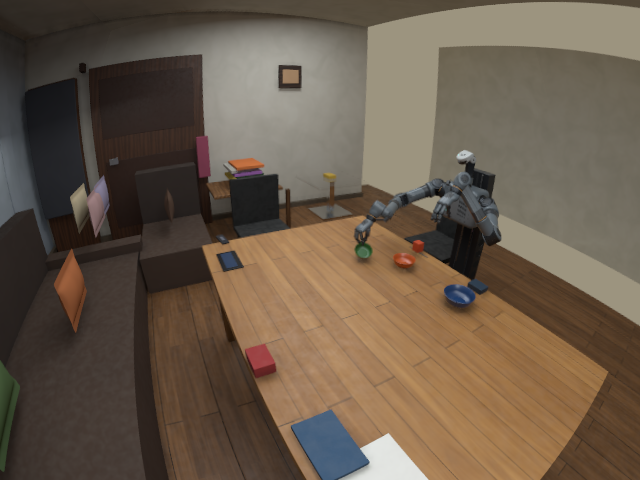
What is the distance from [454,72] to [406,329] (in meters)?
5.674

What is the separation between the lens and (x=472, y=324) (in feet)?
4.080

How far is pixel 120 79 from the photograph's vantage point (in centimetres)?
289.2

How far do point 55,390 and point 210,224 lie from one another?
3.266m

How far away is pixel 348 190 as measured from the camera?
5.345 metres

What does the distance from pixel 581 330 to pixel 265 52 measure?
5.036 metres

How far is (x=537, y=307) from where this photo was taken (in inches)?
97.97

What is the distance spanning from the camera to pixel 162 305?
2.509 meters

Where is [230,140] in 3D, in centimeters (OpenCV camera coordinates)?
(-125.5, -139.5, 406.5)

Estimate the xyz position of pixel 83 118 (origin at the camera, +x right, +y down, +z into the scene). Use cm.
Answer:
(-303.7, -156.0, 294.5)

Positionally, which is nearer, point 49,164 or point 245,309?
point 245,309

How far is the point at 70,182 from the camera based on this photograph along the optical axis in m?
2.972

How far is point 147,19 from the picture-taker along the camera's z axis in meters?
2.816

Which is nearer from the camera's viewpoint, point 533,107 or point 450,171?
point 533,107

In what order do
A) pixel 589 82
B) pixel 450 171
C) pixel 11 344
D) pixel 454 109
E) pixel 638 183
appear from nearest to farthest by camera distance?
pixel 11 344 < pixel 638 183 < pixel 589 82 < pixel 454 109 < pixel 450 171

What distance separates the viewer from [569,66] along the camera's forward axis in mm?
3008

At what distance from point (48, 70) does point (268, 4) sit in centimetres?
300.1

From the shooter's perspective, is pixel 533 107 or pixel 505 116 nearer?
pixel 533 107

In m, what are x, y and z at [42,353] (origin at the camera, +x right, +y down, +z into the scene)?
(-1.782, 0.729, 1.323)

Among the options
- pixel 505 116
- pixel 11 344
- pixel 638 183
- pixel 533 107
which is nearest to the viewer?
pixel 11 344

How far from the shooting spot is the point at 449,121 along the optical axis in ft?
17.909

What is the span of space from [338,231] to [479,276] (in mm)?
1893

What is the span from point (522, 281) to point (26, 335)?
181.23 inches
